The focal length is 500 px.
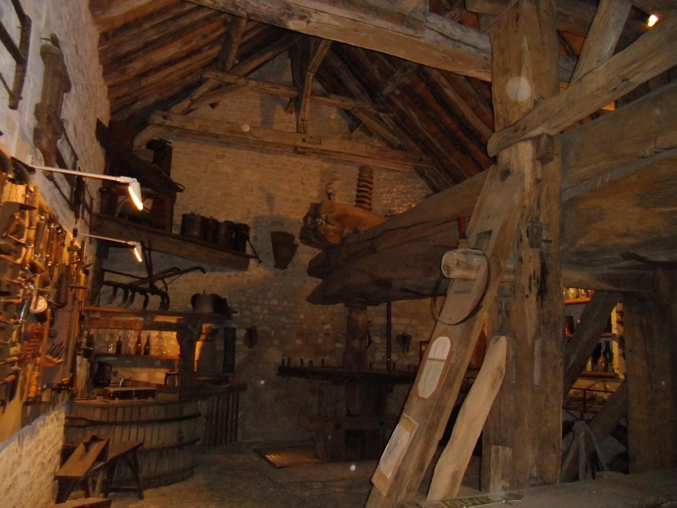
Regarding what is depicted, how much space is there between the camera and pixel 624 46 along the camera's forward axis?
3697 millimetres

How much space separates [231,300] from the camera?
323 inches

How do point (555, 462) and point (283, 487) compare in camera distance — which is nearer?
point (555, 462)

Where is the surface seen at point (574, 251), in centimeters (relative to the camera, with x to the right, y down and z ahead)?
(136, -1, 292)

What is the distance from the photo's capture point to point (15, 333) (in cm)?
268

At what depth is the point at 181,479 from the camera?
215 inches

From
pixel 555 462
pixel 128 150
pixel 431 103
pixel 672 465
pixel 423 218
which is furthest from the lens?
pixel 431 103

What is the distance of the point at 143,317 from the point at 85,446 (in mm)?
1824

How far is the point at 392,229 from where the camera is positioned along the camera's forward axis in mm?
5051

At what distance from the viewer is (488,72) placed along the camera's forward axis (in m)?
3.75

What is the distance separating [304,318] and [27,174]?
20.7 feet

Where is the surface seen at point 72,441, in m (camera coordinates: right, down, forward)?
(-2.65, 1.86, 5.01)

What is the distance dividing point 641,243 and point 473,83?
486 centimetres

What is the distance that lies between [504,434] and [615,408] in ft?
6.72

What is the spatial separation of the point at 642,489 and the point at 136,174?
21.1ft

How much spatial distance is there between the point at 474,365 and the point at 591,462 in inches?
172

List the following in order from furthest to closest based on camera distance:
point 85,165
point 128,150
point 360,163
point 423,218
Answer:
point 360,163 > point 128,150 > point 85,165 > point 423,218

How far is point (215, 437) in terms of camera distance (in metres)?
7.57

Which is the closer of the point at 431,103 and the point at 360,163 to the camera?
the point at 431,103

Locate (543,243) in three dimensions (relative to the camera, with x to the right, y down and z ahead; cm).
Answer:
(111, -6, 273)

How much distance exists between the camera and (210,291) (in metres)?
8.09

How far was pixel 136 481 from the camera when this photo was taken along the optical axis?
479 cm
